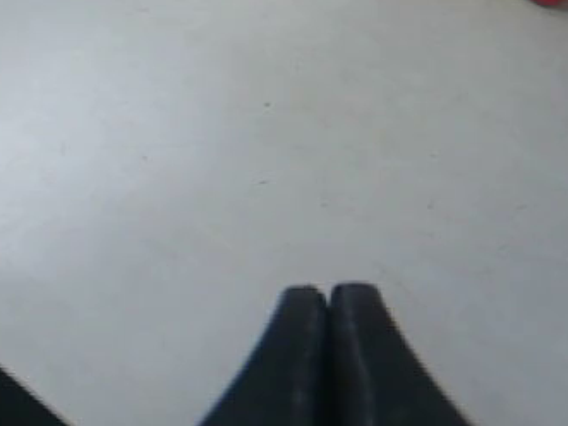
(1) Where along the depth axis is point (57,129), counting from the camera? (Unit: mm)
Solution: 542
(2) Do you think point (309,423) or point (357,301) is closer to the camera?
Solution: point (309,423)
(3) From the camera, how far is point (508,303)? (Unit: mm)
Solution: 437
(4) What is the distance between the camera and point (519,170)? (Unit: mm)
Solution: 475
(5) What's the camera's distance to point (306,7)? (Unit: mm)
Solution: 565
